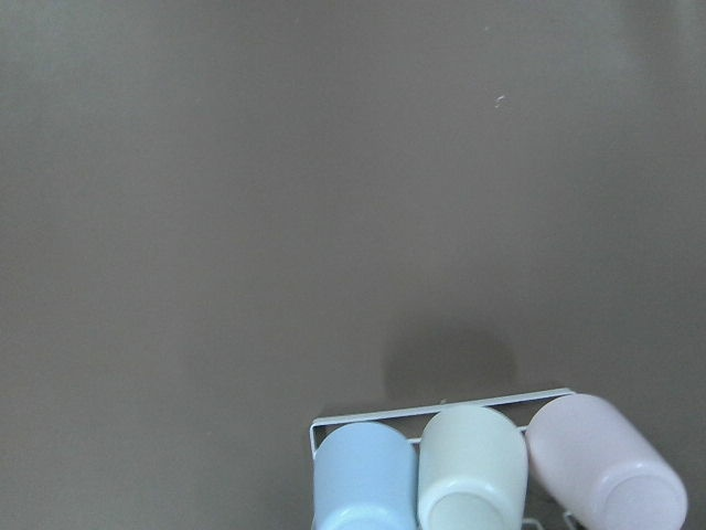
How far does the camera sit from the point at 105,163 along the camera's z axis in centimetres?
44.1

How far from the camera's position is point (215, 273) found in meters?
0.45

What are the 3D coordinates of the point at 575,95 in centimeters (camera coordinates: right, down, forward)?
(18.7, -14.5, 43.2)

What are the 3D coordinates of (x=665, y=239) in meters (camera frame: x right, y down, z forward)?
(0.265, -0.025, 0.435)

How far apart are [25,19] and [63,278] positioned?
0.733 feet

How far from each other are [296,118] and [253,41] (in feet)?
0.24

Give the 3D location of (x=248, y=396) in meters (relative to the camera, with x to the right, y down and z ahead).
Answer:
(-0.093, 0.114, 0.453)

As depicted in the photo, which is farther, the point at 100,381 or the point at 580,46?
the point at 100,381

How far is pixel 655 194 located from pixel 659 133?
52 mm

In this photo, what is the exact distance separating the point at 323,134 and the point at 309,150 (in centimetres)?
1.9

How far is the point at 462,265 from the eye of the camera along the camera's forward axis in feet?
1.45

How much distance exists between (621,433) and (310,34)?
37.7 centimetres

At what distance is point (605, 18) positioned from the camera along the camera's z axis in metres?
0.42

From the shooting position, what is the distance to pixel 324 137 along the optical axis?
0.44 m

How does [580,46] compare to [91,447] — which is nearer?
[580,46]

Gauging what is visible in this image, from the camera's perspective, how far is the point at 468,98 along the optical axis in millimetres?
434

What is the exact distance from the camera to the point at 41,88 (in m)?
0.44

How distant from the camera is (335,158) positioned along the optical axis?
44.0 cm

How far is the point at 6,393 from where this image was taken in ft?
1.51

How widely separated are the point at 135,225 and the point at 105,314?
8.3cm
